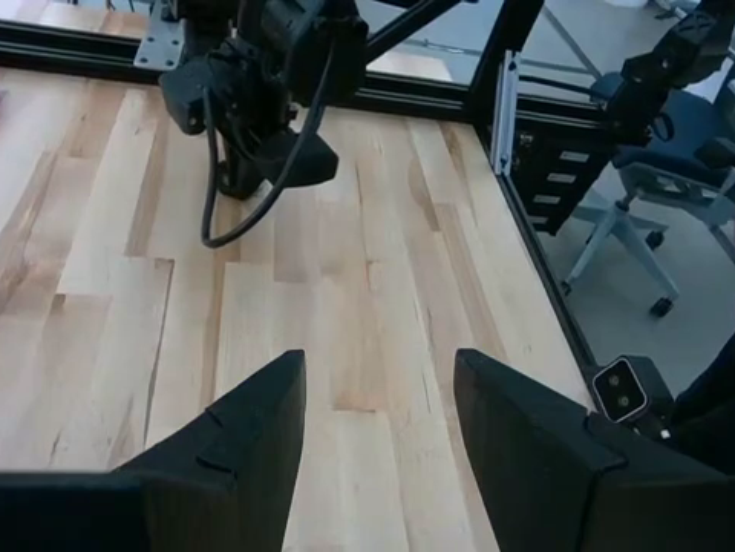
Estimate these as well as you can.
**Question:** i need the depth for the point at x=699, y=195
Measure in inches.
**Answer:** 59.1 inches

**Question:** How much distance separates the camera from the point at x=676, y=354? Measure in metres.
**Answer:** 1.720 metres

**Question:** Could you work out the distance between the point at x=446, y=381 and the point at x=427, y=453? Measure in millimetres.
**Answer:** 66 millimetres

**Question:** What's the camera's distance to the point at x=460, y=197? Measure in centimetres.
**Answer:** 58.2 centimetres

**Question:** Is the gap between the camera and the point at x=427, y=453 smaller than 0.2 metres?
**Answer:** no

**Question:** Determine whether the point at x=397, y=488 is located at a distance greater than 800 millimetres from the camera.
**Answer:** no

